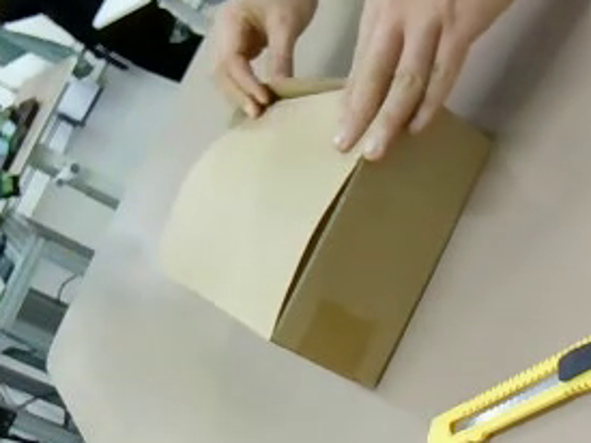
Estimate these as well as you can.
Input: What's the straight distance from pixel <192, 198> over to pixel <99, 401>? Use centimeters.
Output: 34.5 cm or so.
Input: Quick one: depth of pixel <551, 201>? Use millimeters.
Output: That's 446 mm.
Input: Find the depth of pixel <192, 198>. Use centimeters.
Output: Roughly 66.7 cm from the viewpoint.
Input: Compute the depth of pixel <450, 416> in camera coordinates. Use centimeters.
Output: Its depth is about 42.2 cm.
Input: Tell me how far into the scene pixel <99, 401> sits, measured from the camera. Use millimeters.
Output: Roughly 883 mm.
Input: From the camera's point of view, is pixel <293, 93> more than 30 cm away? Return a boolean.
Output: true
